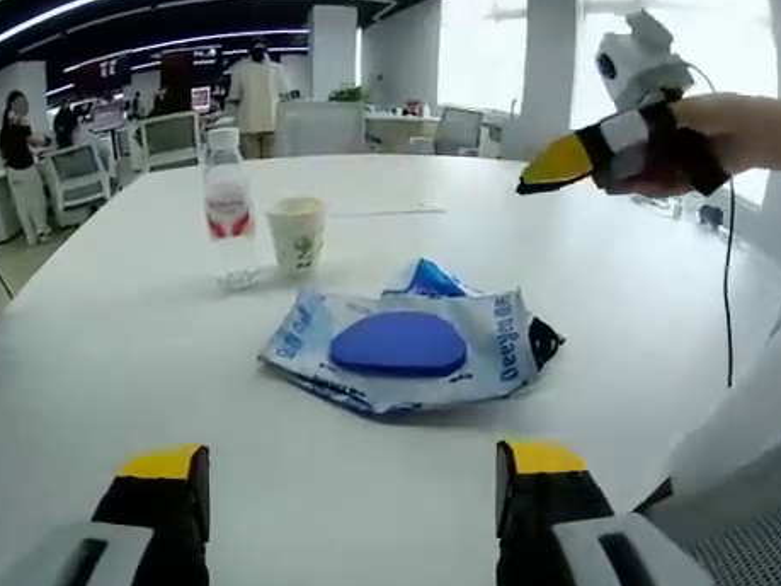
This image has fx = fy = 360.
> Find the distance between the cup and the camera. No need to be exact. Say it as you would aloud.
three hundred seventy-eight millimetres
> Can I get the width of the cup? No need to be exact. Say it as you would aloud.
fifty-six millimetres
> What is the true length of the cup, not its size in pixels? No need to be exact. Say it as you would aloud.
ninety-five millimetres
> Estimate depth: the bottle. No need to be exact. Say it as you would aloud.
three hundred forty millimetres
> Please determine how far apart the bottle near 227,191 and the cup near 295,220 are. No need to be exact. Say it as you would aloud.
eighty millimetres
